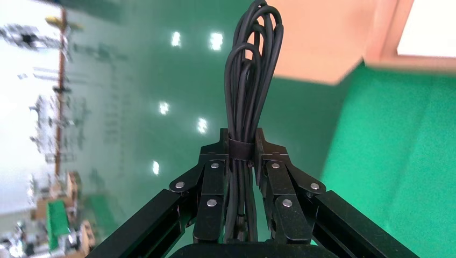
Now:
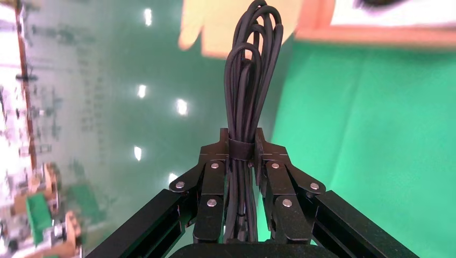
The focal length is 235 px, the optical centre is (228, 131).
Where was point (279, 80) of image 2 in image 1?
[338, 102]
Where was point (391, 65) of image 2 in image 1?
out of view
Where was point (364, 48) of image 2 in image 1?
[433, 76]
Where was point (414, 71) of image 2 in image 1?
out of view
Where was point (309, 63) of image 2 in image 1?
[371, 87]
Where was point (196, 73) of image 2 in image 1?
hidden
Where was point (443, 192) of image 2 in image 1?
out of view
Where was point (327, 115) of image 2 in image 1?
[389, 137]
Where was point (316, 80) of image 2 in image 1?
[379, 104]
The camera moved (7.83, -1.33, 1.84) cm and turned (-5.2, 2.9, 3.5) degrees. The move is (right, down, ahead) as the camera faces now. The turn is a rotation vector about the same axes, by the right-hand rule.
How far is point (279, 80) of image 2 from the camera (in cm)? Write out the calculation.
Match in image 1: (338, 102)
Lens distortion: small
With the camera's turn undone = (338, 102) rotated by (5.2, -2.9, -3.5) degrees = (323, 75)
Parallax in x = 323 − 279 = 44 px
Pixels from centre = 323 − 228 = 95 px
Depth = (focal length × move right − pixels from centre × move ahead) / parallax = (235 × 7.83 − 95 × 1.84) / 44 = (1840.05 − 174.8) / 44 = 1665.25 / 44 = 37.8 cm
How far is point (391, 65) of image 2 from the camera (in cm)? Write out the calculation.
Match in image 1: out of view, so can't triangulate
Estimated depth ≈ 27.6 cm
